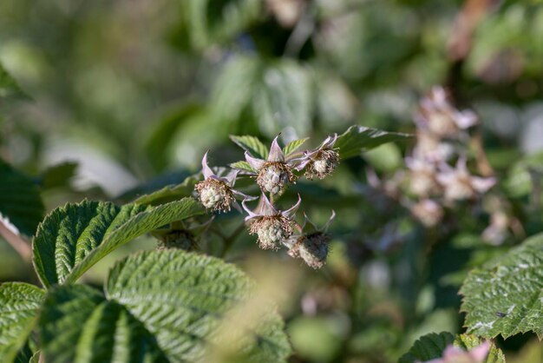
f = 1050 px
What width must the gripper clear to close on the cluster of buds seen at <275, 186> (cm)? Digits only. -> 3.6
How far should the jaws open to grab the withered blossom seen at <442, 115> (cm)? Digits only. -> 1.9
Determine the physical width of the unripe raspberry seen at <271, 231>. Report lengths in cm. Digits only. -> 1.1
